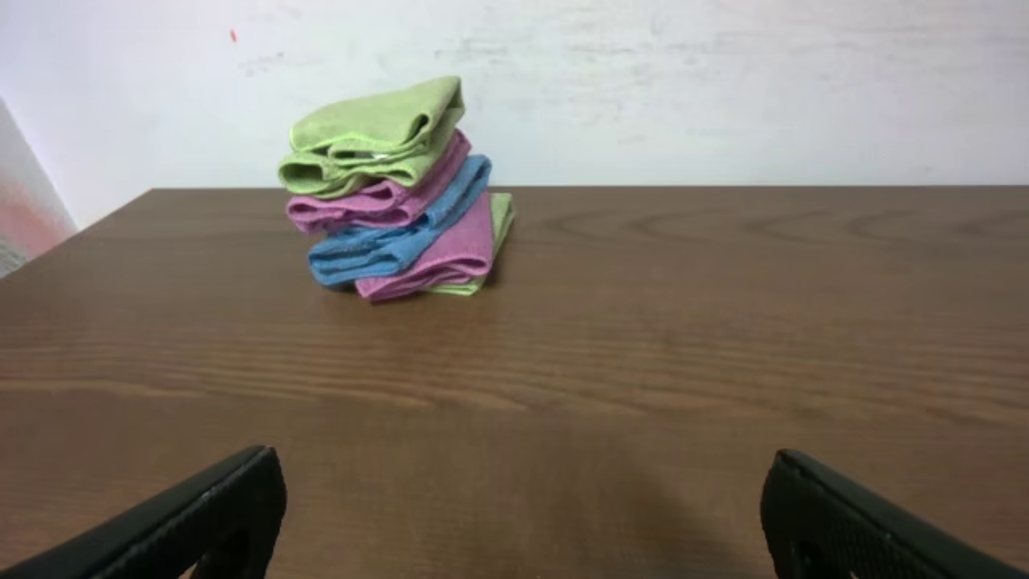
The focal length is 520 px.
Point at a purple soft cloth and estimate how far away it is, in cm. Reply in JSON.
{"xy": [383, 206], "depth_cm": 38.5}
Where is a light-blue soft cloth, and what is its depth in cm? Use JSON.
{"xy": [362, 251], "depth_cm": 40.8}
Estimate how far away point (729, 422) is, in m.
0.312
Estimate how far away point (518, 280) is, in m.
0.453
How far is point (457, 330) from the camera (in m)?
0.399
